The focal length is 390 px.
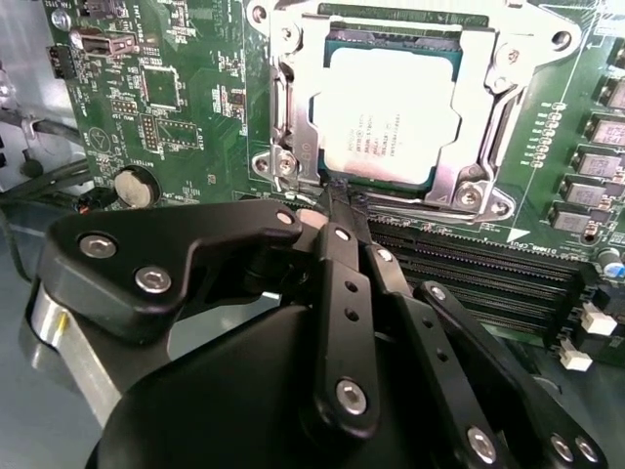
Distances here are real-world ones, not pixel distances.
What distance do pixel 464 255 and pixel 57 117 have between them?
21.5 centimetres

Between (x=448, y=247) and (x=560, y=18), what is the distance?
83mm

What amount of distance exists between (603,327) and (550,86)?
85 mm

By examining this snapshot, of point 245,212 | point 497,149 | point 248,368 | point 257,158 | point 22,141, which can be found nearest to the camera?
point 248,368

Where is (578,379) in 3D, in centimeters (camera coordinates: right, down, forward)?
(11.0, 6.0, 15.7)

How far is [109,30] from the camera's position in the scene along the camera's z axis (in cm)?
15.0

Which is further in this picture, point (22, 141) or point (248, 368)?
point (22, 141)

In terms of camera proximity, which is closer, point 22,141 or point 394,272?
point 394,272

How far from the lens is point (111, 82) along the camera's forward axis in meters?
0.165

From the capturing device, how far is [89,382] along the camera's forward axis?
6.6 cm

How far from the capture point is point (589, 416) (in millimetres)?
144

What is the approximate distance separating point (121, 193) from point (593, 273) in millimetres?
203

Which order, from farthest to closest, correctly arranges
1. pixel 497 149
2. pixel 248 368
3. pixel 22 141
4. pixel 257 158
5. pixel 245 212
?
1. pixel 22 141
2. pixel 257 158
3. pixel 497 149
4. pixel 245 212
5. pixel 248 368

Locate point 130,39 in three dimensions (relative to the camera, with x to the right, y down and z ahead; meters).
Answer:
(-0.071, -0.076, 0.151)

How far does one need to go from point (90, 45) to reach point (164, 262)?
0.114 meters

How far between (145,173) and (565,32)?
0.170 meters

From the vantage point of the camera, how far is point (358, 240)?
12.6 centimetres

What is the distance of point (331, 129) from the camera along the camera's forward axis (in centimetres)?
13.8

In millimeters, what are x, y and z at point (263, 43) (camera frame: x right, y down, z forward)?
(-17, -67, 137)

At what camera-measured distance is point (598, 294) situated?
13.4cm

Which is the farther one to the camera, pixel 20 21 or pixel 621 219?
pixel 20 21

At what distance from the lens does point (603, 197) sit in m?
0.129

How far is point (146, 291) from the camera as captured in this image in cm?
6.8
